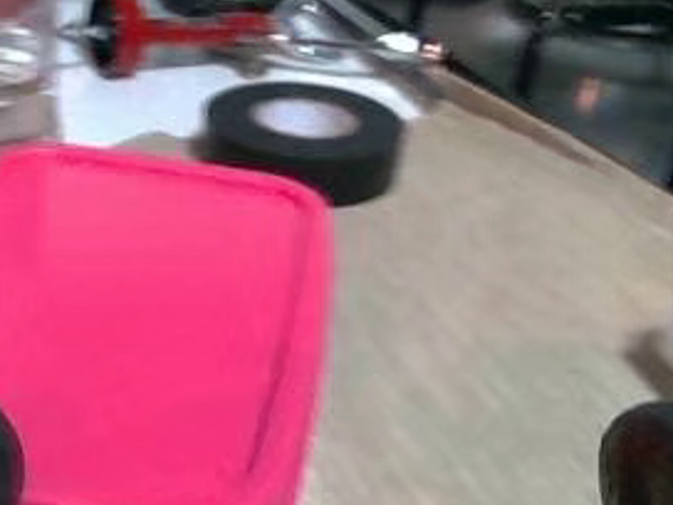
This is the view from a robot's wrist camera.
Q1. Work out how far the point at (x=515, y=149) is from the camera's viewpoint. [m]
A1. 0.375 m

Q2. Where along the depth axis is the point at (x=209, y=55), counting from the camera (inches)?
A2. 17.8 in

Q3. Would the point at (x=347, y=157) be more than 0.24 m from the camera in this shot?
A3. yes

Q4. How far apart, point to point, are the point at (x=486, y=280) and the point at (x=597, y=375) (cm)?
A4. 4.8 cm

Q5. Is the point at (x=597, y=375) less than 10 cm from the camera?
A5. no

